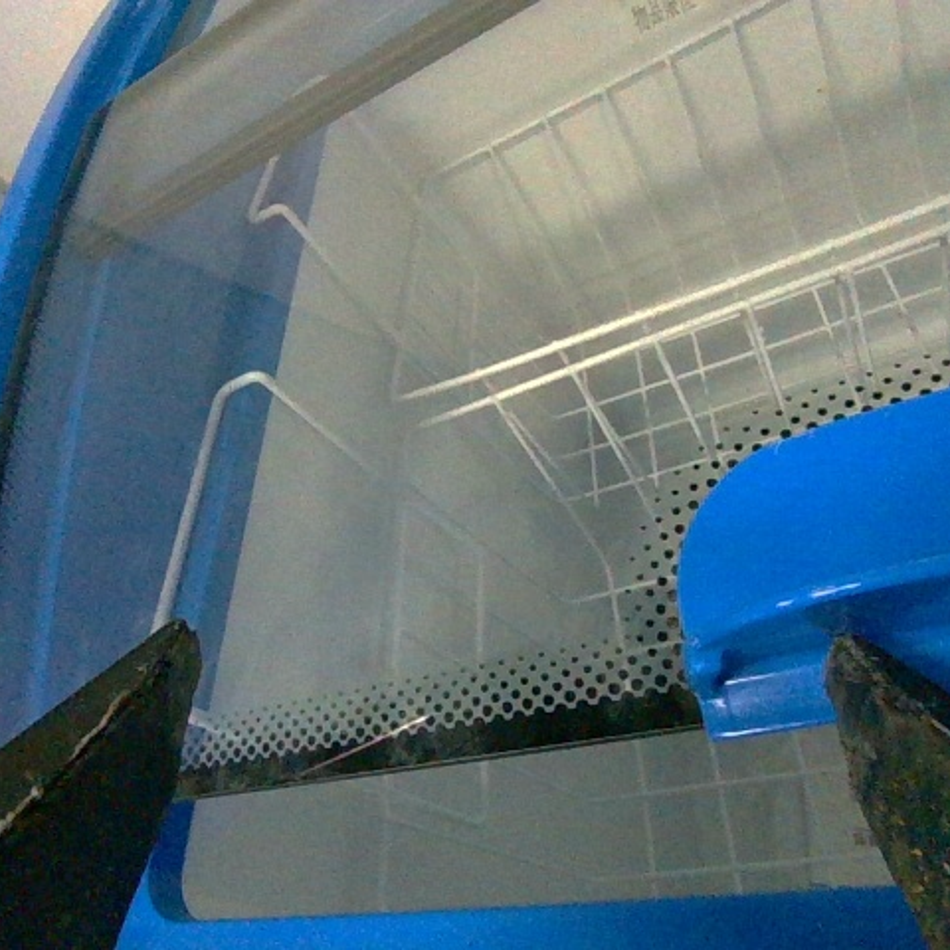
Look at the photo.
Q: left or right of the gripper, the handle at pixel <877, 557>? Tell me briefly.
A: The lateral correction needed for the handle at pixel <877, 557> is to the right.
